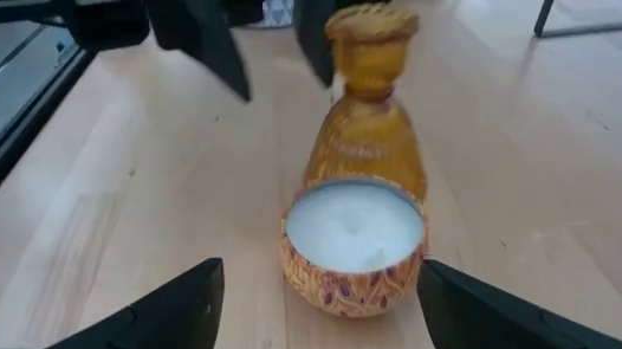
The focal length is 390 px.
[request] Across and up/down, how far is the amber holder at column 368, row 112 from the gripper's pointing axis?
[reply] Right: 24 mm, up: 37 mm.
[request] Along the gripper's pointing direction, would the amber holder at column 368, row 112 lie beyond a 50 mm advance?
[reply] Yes.
